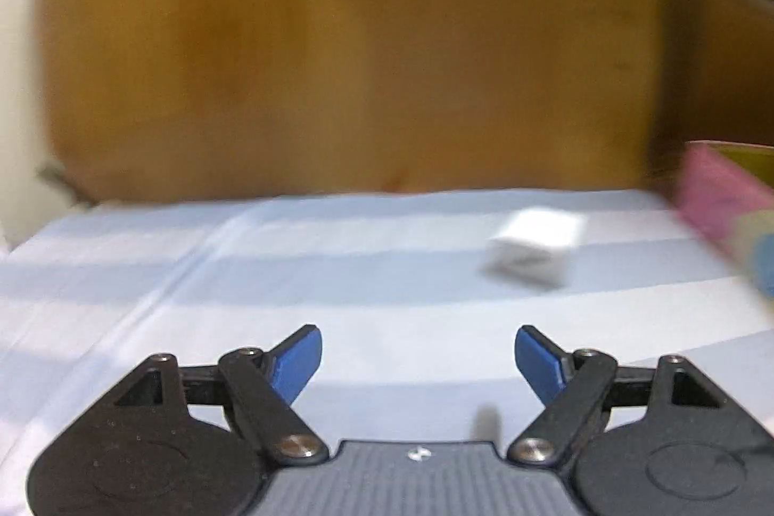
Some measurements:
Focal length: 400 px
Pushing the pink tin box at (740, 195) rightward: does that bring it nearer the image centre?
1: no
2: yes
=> 1
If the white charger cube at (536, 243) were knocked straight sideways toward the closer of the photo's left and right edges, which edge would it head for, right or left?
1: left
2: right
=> 2
